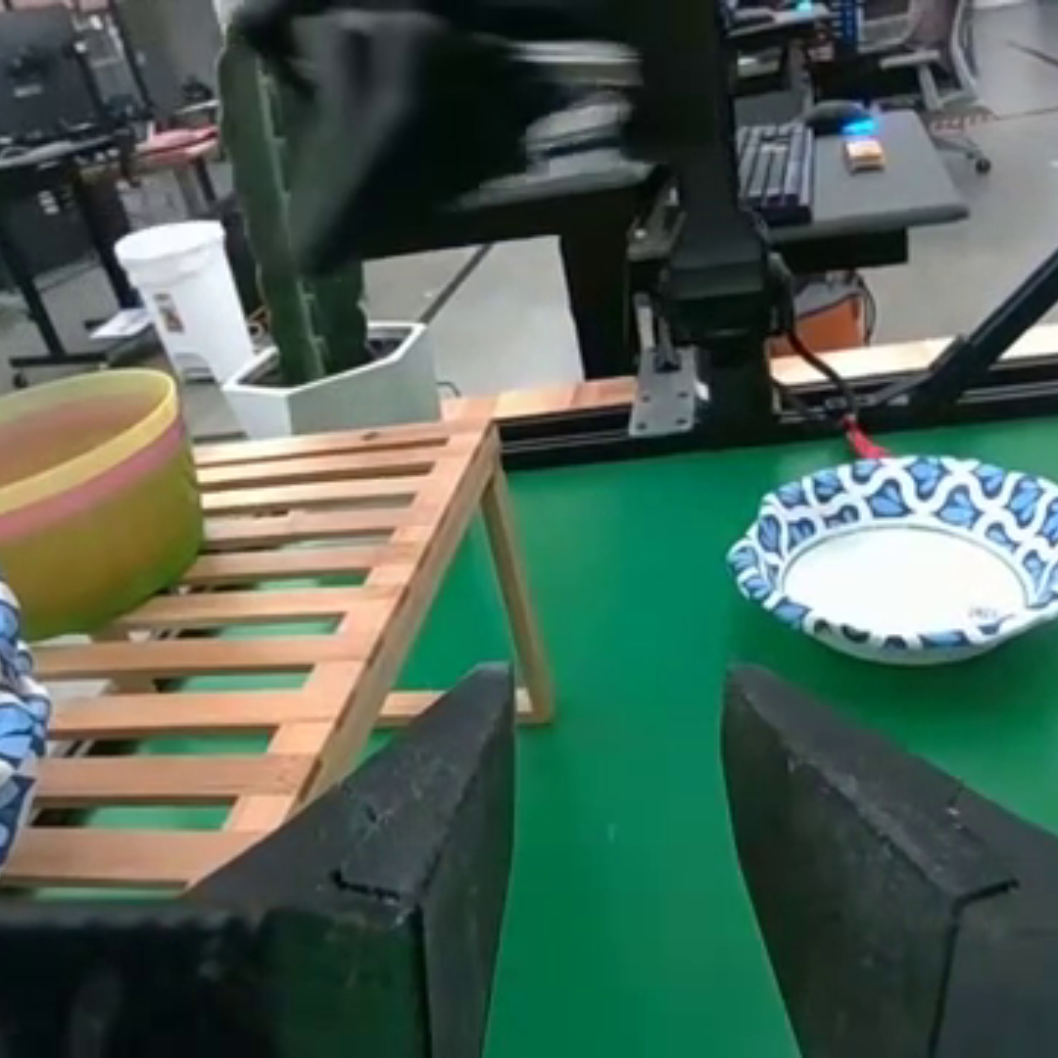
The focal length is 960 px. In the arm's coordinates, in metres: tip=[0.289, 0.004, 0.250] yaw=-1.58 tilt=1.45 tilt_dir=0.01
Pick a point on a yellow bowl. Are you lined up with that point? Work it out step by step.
Yellow bowl: pixel (45, 480)
Going straight down, the gripper lands: below the image
Gap right in the image ≈ -0.174 m
Gap up in the image ≈ 0.187 m
Image right, in the arm's axes = (cos(yaw), sin(yaw)) = (cos(-1.58), sin(-1.58)) = (-0.009, -1.000)
Image up, in the arm's axes = (-sin(yaw), cos(yaw)) = (1.000, -0.009)
Move = gap right × image right + gap up × image up = -0.174 × (-0.009, -1.000) + 0.187 × (1.000, -0.009) = (0.189, 0.172) m
Target = tip + move = (0.289, 0.004) + (0.189, 0.172) = (0.478, 0.176) m
Distance to move = √(0.189² + 0.172²) = 0.256 m
Lined up (within 0.02 m)? 0.256 ≥ 0.02, so no
